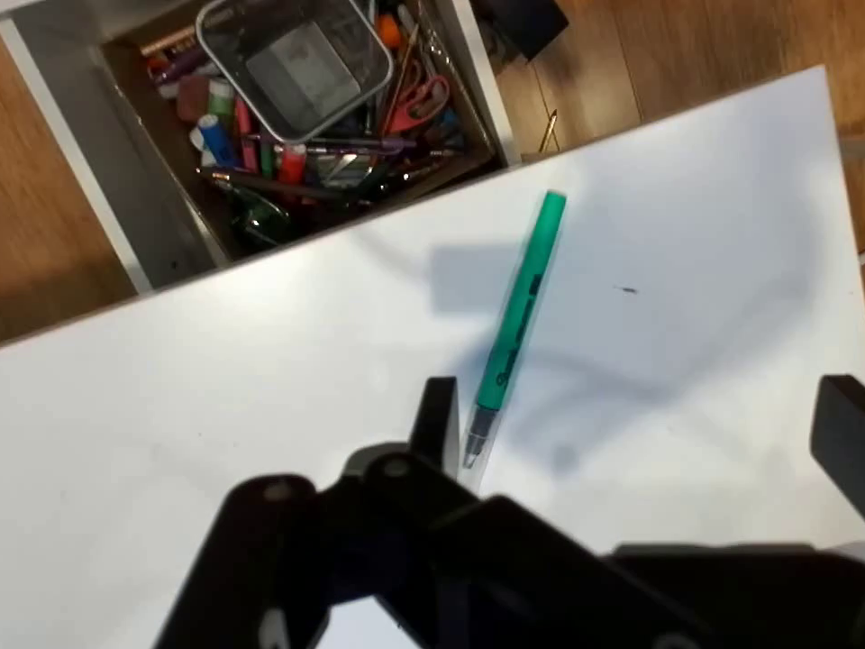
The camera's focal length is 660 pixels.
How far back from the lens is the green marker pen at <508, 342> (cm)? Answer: 27.5 centimeters.
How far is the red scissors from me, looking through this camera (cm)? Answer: 57.8 centimeters.
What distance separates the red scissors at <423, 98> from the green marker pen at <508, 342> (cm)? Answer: 37.4 centimeters.
